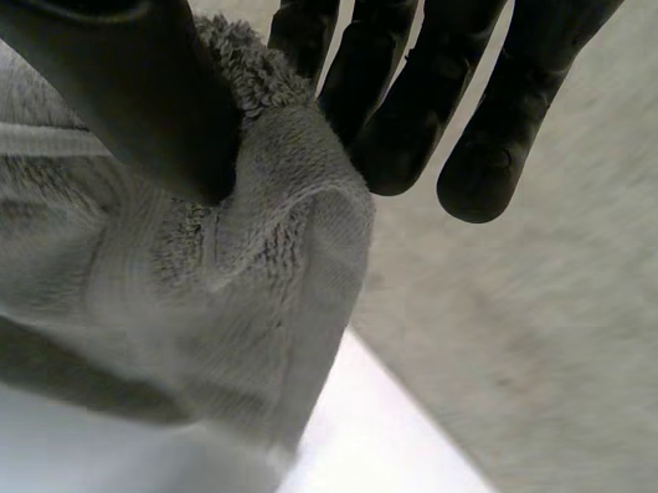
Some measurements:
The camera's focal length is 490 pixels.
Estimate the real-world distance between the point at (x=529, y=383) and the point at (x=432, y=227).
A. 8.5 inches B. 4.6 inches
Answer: A.
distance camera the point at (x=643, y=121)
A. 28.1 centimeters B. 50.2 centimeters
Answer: B.
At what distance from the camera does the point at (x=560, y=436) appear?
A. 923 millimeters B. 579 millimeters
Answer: B.
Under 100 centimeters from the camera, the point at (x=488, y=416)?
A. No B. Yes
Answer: B.
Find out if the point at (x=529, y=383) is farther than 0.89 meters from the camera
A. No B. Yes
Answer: A.
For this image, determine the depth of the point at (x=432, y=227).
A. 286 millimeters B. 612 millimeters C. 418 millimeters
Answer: B.
